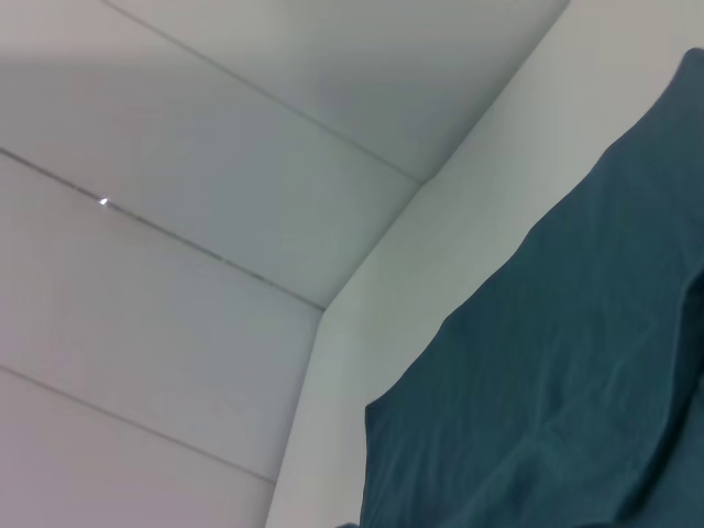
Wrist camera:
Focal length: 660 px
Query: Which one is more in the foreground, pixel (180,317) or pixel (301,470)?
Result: Pixel (301,470).
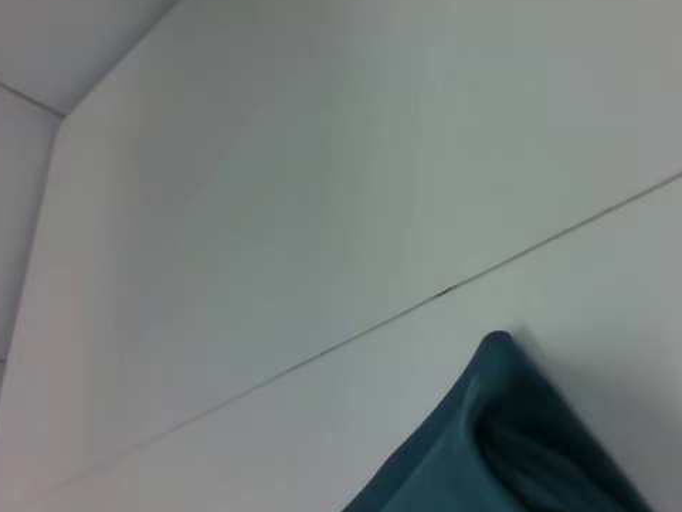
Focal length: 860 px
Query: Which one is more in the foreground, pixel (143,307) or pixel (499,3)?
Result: Pixel (499,3).
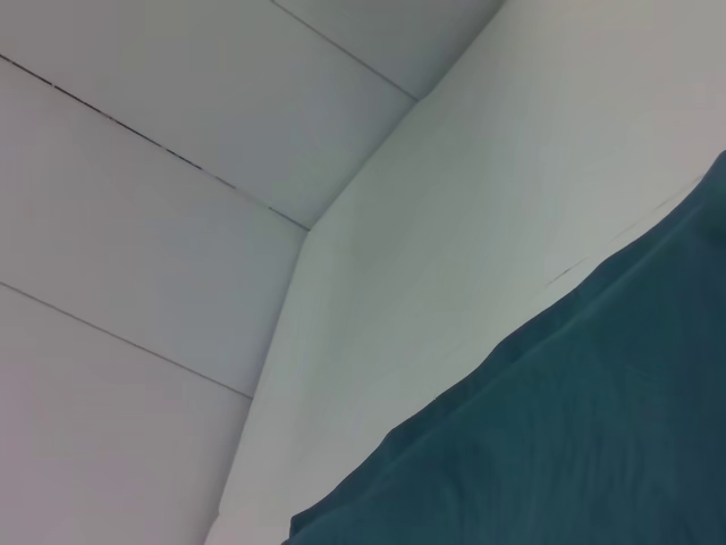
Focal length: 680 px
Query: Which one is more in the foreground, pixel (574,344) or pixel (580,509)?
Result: Pixel (580,509).
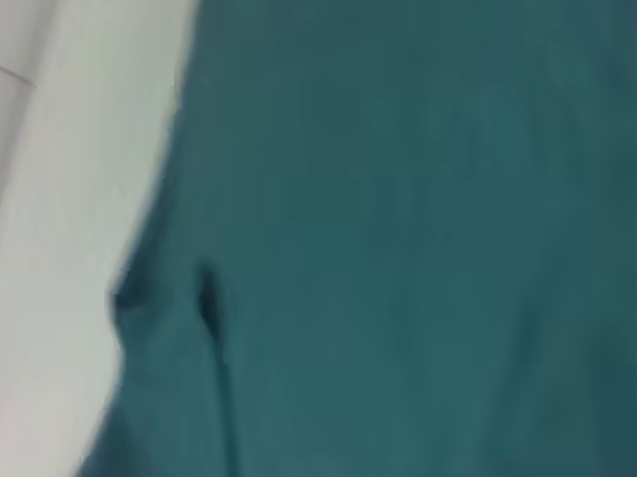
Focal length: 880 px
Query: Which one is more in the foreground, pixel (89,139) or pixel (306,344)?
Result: Pixel (306,344).
